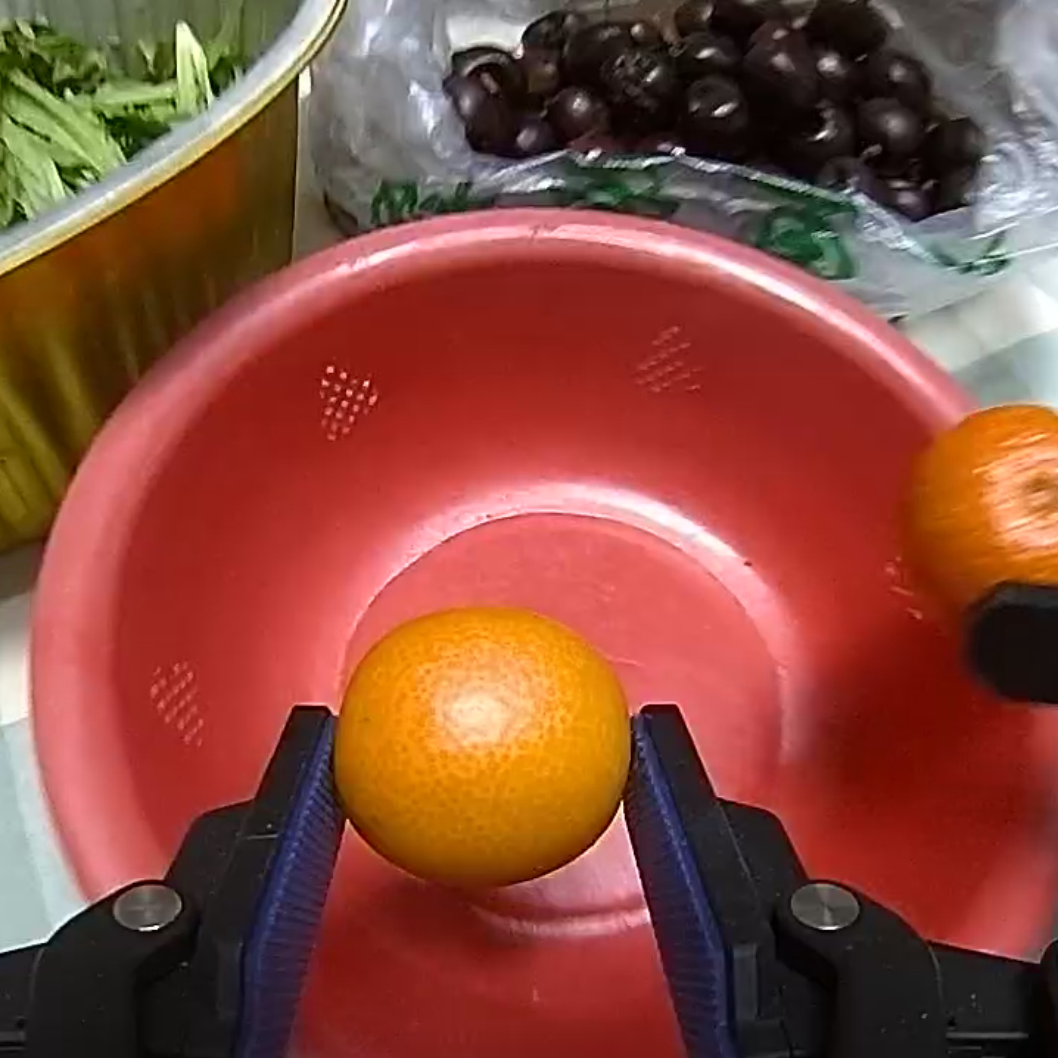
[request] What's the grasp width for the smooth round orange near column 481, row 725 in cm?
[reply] 3.6 cm
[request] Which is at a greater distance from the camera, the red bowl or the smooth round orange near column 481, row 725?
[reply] the red bowl
